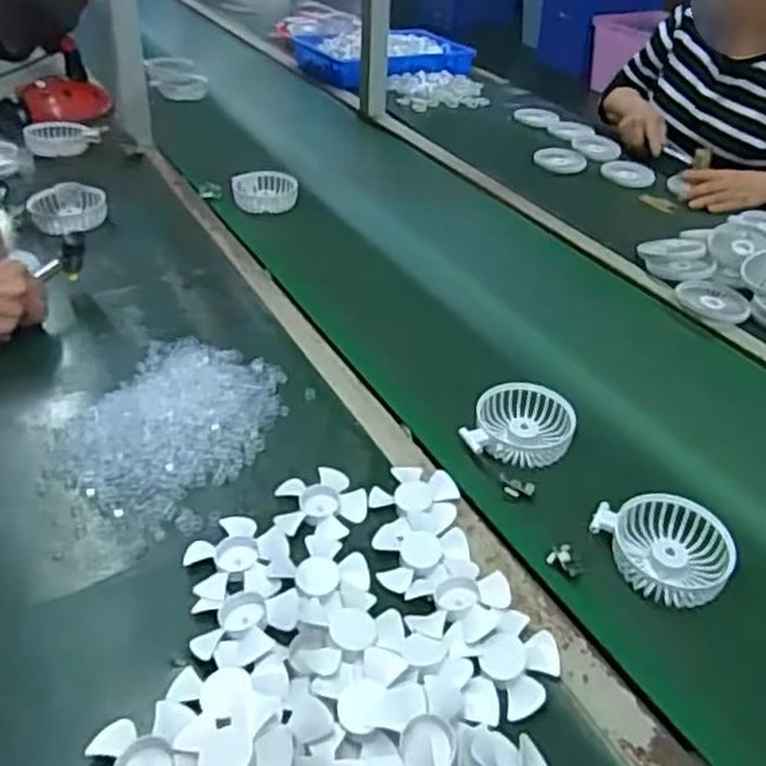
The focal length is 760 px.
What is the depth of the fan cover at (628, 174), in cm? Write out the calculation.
Edges: (600, 166), (655, 182)
Real size ≈ 9.8 cm
Size in the image = √((655 - 600)² + (182 - 166)²) = 57 px
Distance from the camera = focal length · real size / size in the image = 760 · 9.8 / 57 = 130.7 cm
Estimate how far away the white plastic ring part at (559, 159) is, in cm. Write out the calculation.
Edges: (532, 157), (587, 165)
Real size ≈ 9.8 cm
Size in the image = √((587 - 532)² + (165 - 157)²) = 56 px
Distance from the camera = focal length · real size / size in the image = 760 · 9.8 / 56 = 133.0 cm
